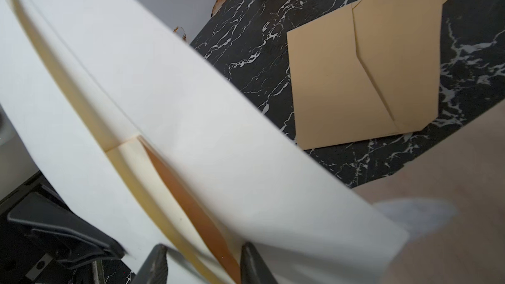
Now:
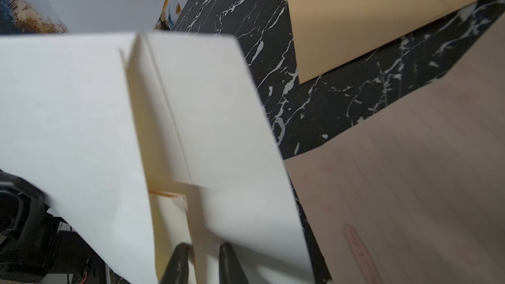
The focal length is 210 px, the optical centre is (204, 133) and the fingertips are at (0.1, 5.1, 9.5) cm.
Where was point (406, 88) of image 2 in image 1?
[370, 176]
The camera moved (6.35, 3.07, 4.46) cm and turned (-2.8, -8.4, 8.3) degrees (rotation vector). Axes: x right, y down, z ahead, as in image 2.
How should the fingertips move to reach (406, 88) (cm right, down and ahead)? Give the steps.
Same point in image 1: (370, 176)
Lens distortion: small, but non-square pixels can throw off triangulation
Estimated depth ≈ 13.4 cm
Right of the camera ≈ 13.0 cm
Down from the camera ≈ -2.7 cm
From the fingertips = (right, down, depth) - fingertips = (13.0, -2.7, 13.4) - (0.1, 5.1, 9.5) = (12.9, -7.8, 3.9) cm
Between the fingers? no
